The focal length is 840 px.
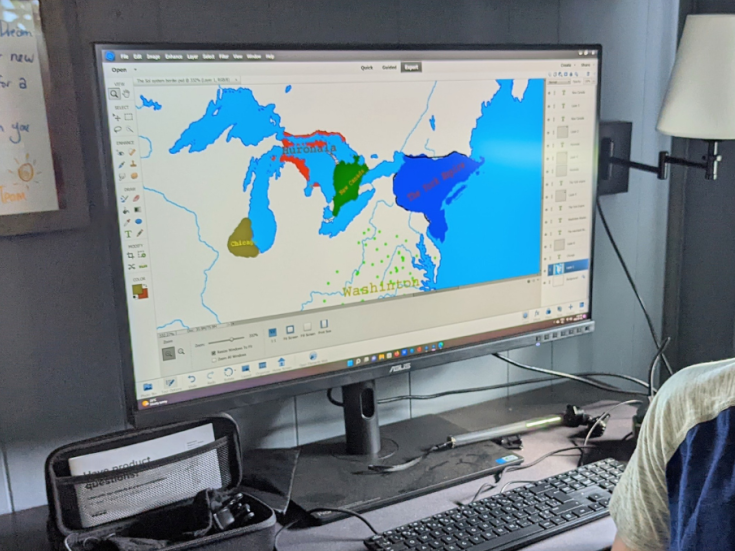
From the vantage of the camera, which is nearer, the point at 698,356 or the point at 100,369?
the point at 100,369

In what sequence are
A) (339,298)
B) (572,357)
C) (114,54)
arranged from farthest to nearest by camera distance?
1. (572,357)
2. (339,298)
3. (114,54)

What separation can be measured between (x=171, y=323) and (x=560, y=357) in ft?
2.62

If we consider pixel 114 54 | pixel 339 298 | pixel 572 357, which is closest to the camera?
pixel 114 54

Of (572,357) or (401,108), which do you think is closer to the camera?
(401,108)

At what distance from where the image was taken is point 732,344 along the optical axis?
5.25ft

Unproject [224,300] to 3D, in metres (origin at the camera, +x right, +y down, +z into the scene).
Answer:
(-0.19, 0.03, 1.14)

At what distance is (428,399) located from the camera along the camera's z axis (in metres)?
1.48

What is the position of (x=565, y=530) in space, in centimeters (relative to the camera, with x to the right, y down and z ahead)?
(26, 33, 108)

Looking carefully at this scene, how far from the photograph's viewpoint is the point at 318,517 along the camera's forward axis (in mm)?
1139

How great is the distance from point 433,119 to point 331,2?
0.24m

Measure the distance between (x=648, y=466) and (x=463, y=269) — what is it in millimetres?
437

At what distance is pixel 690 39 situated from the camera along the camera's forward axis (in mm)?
1349

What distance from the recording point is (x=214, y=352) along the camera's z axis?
1.15 m

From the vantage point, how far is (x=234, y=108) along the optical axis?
1.10 meters

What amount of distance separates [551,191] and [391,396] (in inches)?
17.4

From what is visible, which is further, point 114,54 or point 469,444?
point 469,444

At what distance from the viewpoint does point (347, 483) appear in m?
1.23

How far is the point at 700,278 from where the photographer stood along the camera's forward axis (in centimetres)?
165

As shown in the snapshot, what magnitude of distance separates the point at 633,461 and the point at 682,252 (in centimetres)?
80

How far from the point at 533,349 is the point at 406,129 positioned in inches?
22.0

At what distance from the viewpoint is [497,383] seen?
1.55 meters

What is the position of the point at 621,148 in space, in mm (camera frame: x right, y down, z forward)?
(477, -238, 1549)
